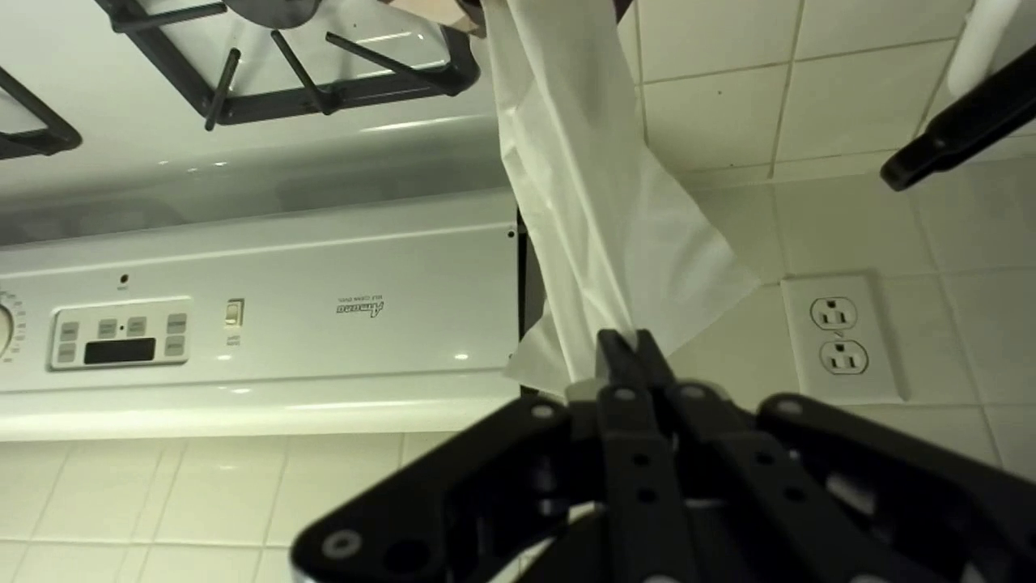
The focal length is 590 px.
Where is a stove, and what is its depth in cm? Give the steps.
Pixel: (261, 59)
Endpoints: (153, 65), (477, 65)
Span in the image = 477 - 153 = 324 px
True span ~ 27.1 cm
Distance = focal length * true span / span in the image = 590 * 27.1 / 324 = 49.3 cm
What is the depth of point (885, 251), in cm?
50.5
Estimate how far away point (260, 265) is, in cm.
47.6
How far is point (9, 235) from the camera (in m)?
0.72
